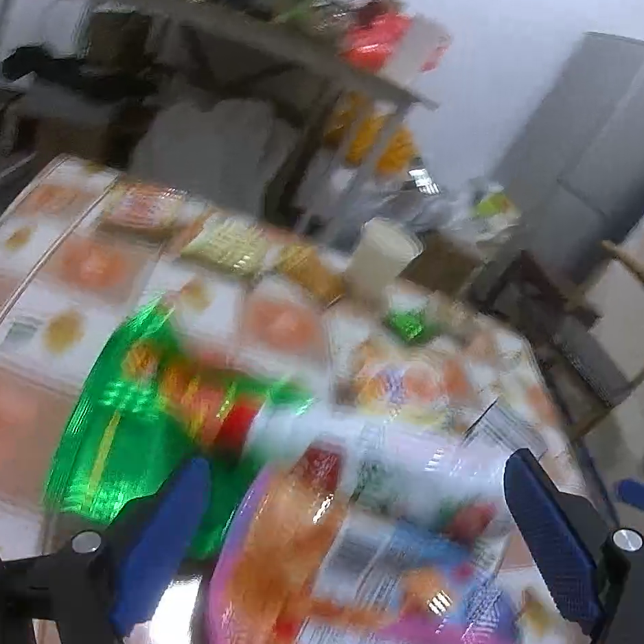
**Question:** Does a band rising from the image's bottom edge touch the green wrapper at (121, 443) before it touches the paper cup at (388, 248)?
A) no
B) yes
**Answer:** B

**Question:** If the paper cup at (388, 248) got shoved toward the green wrapper at (121, 443), would it move to the right from the camera's view?
A) yes
B) no
**Answer:** B

**Question:** If a divider is placed between the paper cup at (388, 248) and the green wrapper at (121, 443), on which side of it in the image does the paper cup at (388, 248) end up, right or left?
A) left
B) right
**Answer:** B

**Question:** Comparing closeness to the camera, which of these claims is accurate: the green wrapper at (121, 443) is nearer or the paper cup at (388, 248) is nearer?
A) the green wrapper is nearer
B) the paper cup is nearer
**Answer:** A

